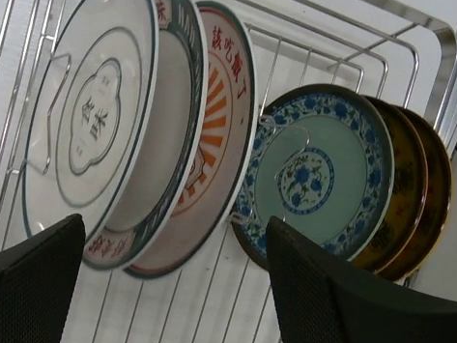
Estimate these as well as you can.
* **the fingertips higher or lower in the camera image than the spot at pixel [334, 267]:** higher
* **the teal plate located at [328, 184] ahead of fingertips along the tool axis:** 9.7cm
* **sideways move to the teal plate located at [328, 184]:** 10.9cm right
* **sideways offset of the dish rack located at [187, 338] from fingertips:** 0.4cm right
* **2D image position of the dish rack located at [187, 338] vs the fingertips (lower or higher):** lower
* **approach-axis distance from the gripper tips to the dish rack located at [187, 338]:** 3.6cm
